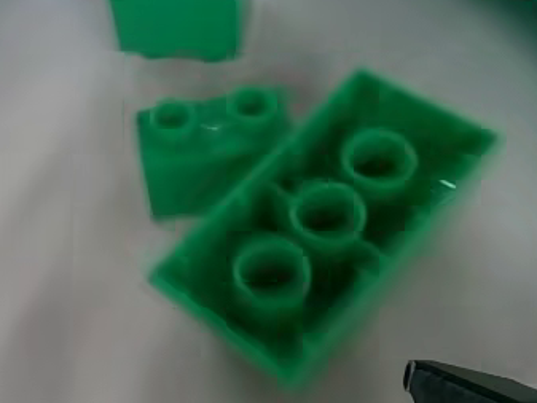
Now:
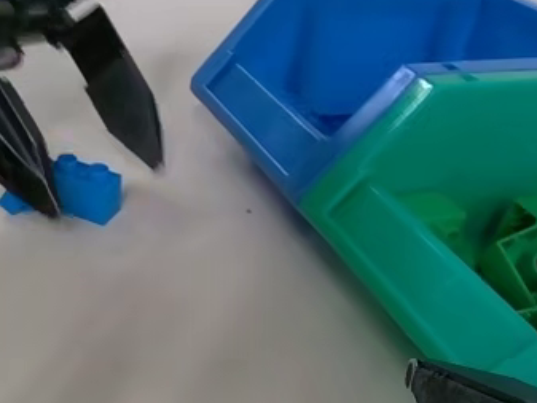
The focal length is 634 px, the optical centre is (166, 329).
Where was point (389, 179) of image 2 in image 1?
out of view
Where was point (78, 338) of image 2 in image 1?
[57, 130]
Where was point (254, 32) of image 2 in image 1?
out of view
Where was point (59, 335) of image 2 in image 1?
[30, 131]
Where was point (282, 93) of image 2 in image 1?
out of view
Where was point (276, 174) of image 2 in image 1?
out of view
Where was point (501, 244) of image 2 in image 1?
out of view
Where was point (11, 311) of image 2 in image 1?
out of view
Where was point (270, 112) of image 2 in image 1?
out of view
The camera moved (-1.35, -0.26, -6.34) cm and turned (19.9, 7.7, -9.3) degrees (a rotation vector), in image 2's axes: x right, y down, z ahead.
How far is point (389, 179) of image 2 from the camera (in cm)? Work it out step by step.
Same point in image 1: out of view, so can't triangulate
Depth ≈ 24.0 cm
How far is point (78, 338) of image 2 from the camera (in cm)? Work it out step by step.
Same point in image 1: (57, 130)
Lens distortion: small
With the camera's turn undone = (57, 130) rotated by (-19.9, -7.7, 9.3) degrees = (-10, 332)
Parallax in x = -10 - 78 = -88 px
Pixels from centre = -10 - 166 = -176 px
Depth = (focal length * move right - pixels from centre * move ahead) / parallax = (634 * (-1.35) - (-176) * (-6.34)) / (-88) = (-855.9 - 1115.84) / (-88) = -1971.74 / (-88) = 22.4 cm
